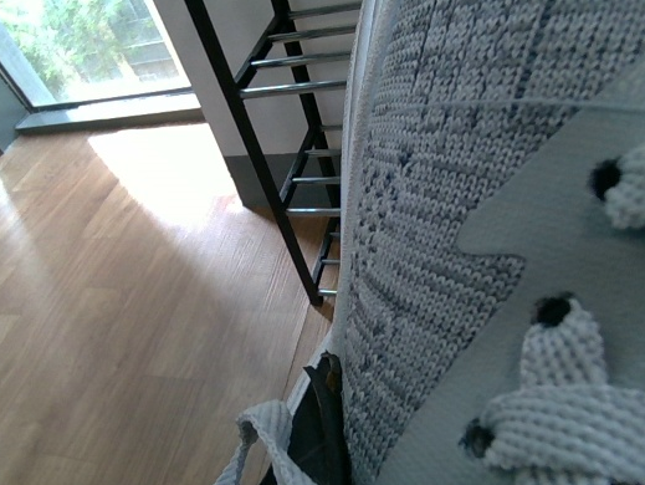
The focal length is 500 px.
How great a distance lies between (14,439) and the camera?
0.71 meters

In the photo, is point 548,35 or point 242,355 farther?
point 242,355

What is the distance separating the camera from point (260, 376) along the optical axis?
68.6 centimetres

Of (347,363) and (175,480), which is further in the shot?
(175,480)

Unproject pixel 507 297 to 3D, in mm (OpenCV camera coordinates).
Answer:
(23, 7, 62)

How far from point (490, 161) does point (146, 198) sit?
1141mm

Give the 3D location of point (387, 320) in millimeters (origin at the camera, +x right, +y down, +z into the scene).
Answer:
(10, 12, 74)

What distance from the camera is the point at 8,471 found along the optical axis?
2.225ft

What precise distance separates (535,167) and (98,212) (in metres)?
1.20

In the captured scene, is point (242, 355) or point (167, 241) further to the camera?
point (167, 241)

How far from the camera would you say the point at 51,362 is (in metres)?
0.81

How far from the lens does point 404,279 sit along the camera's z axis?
74 mm

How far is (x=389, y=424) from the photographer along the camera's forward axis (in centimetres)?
7.0

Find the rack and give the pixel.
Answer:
(282, 110)

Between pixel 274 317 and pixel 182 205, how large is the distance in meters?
0.43

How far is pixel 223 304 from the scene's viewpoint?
2.655 feet

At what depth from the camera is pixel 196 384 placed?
701mm

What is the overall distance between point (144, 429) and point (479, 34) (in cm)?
72.0
